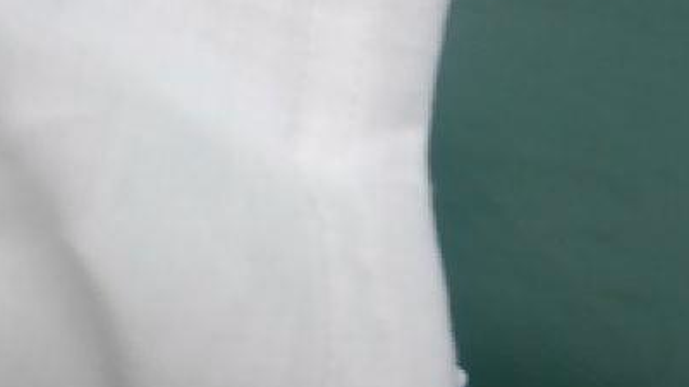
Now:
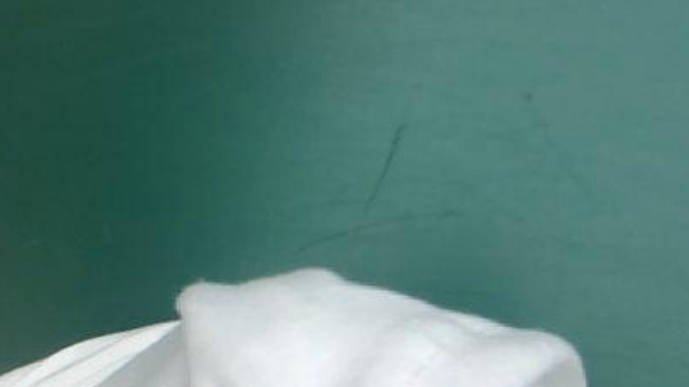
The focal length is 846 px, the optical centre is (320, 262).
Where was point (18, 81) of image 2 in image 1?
out of view
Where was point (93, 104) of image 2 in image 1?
out of view
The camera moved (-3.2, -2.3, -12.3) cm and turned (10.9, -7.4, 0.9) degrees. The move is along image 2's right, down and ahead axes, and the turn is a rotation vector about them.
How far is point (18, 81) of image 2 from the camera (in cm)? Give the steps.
Match in image 1: out of view, so can't triangulate
Depth by eye ≈ 25.7 cm
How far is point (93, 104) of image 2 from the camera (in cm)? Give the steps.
Match in image 1: out of view, so can't triangulate
Depth by eye ≈ 25.3 cm
